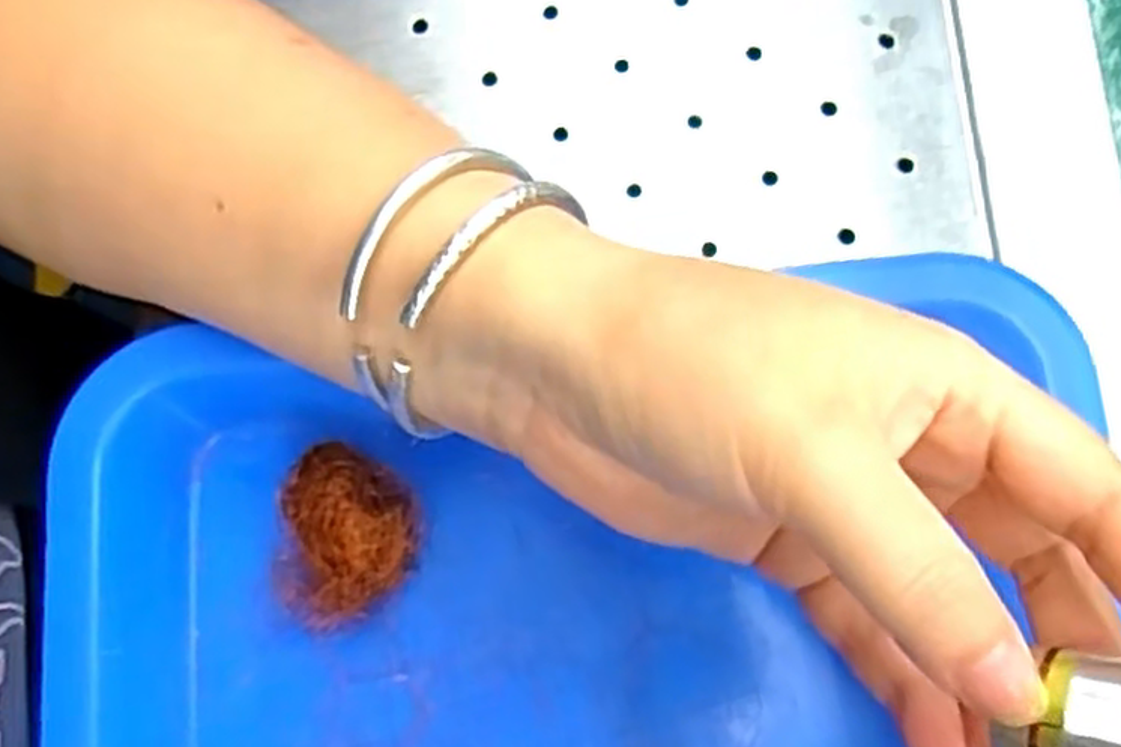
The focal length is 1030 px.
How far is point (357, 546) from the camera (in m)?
0.26
